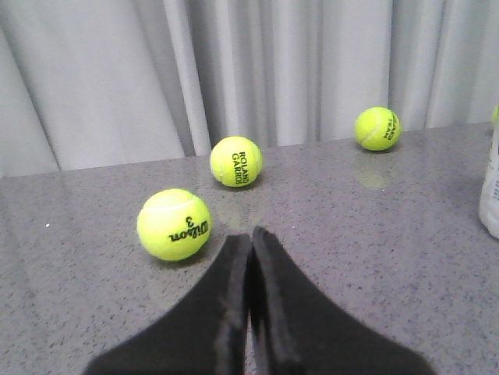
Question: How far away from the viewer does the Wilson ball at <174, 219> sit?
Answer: About 13.3 inches

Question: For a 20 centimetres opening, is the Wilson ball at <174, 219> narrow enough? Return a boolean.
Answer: True

